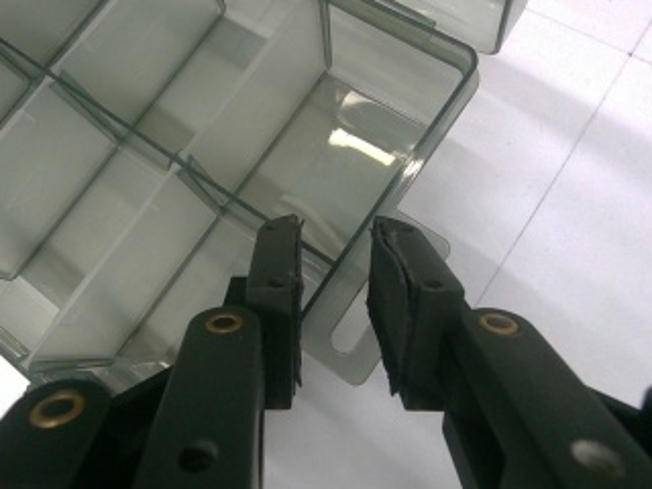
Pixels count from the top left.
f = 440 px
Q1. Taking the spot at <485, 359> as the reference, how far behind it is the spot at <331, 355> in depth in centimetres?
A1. 7.4 centimetres

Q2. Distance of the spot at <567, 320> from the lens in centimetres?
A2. 13.7 centimetres

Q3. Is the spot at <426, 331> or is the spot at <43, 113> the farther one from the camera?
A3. the spot at <43, 113>

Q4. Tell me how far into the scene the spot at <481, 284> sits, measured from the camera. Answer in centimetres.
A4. 14.0 centimetres

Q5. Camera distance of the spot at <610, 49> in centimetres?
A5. 15.5 centimetres

